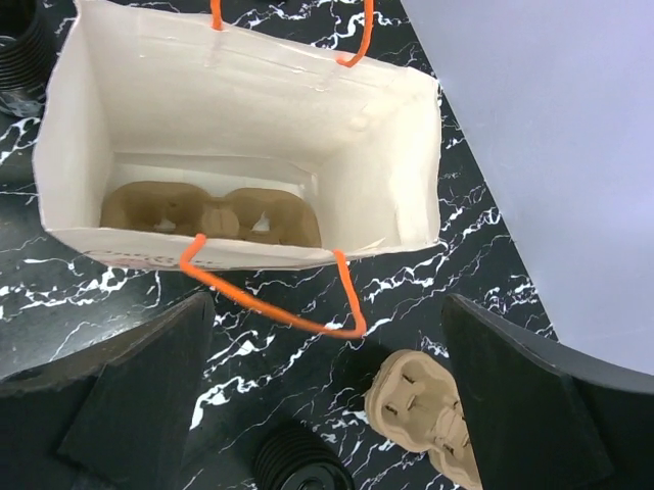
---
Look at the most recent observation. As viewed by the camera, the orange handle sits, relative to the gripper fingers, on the left.
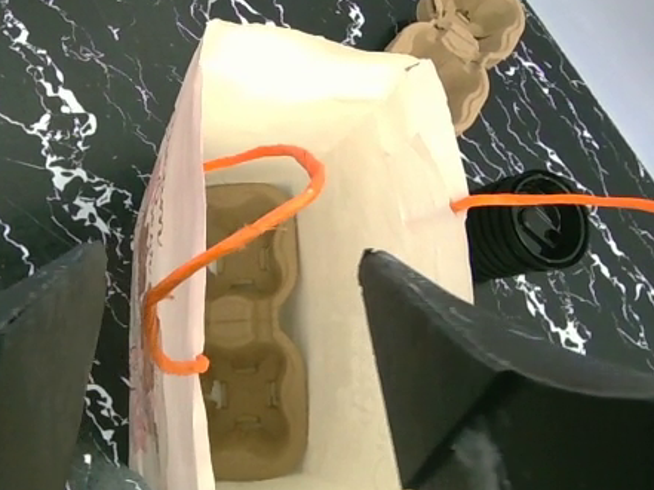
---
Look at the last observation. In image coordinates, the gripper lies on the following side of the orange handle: left.
